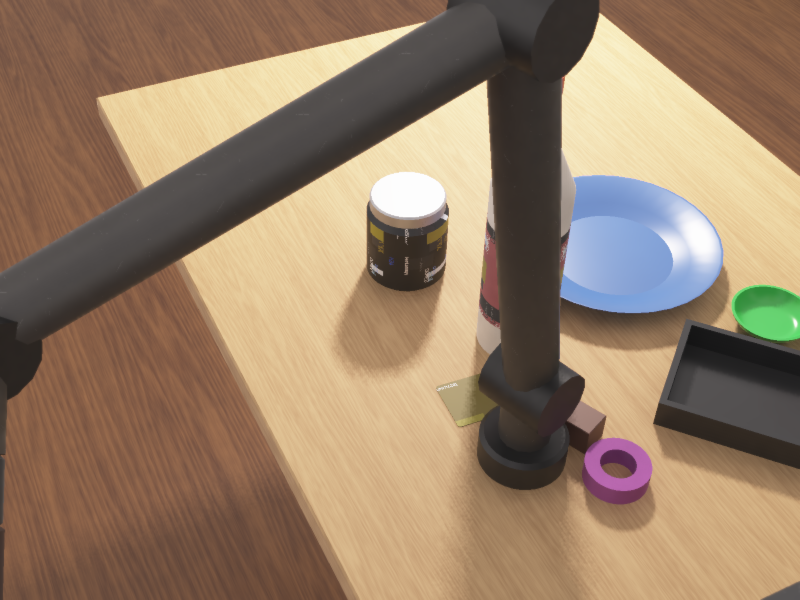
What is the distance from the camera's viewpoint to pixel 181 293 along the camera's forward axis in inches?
91.24

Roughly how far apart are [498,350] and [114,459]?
4.091 feet

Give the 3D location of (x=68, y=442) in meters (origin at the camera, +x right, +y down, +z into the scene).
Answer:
(-0.599, 0.258, 2.024)

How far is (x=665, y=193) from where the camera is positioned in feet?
4.100

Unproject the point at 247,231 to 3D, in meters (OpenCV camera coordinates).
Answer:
(-0.167, -0.075, 1.224)

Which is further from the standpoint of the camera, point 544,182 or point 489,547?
point 489,547

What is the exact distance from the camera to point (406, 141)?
1.354 meters

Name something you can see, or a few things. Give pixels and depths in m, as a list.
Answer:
- plate [637, 247]: 1.210 m

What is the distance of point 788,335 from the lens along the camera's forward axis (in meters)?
1.115

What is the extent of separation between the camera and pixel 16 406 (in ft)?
6.838

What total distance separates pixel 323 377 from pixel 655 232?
0.416 metres

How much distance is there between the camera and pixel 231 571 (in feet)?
6.013

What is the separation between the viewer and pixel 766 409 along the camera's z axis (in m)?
1.044

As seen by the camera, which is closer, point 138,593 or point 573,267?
point 573,267

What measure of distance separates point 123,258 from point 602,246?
0.681 m

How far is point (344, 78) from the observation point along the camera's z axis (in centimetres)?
64.3

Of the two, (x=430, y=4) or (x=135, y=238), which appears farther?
(x=430, y=4)

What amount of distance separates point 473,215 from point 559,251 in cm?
45.6
